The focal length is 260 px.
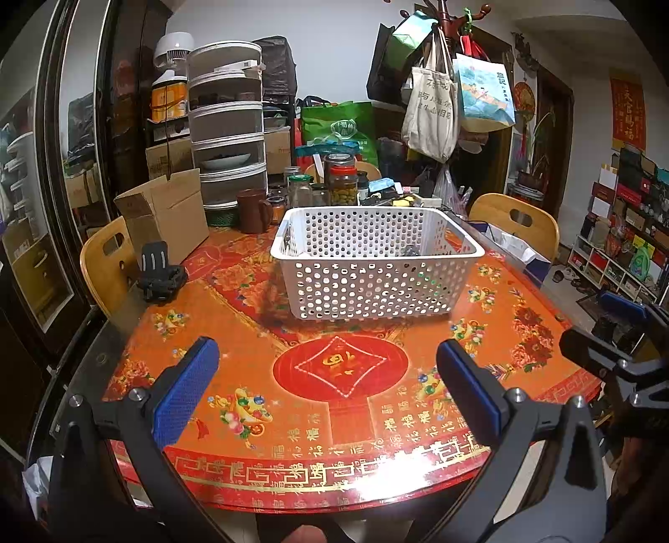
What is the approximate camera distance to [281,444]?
0.734 feet

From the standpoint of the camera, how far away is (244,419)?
24.8cm

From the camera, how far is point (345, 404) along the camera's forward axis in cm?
27.1

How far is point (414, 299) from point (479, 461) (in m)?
0.25

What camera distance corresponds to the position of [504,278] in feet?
1.58

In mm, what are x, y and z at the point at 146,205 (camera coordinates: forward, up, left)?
(420, 120, 369)

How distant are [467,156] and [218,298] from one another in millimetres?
1287

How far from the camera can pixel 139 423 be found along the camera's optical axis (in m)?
0.05

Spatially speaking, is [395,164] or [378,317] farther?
[395,164]

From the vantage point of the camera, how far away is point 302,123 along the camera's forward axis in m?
1.21

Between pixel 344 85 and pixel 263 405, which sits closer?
pixel 263 405

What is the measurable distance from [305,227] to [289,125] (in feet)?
2.71

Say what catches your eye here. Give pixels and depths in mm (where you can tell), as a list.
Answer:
- white perforated basket (376,276): 329 mm
- coat rack (451,26)
- red patterned table (334,401): 275 mm
- cardboard box (167,212): 483 mm
- black clamp (160,276): 417 mm
- brown mug (251,210): 662 mm

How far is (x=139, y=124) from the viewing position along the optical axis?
2.853 ft

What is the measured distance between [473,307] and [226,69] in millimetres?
834

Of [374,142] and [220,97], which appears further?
[374,142]

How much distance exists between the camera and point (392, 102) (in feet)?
3.36

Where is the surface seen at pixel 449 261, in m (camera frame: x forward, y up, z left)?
(0.319, 0.005, -0.163)
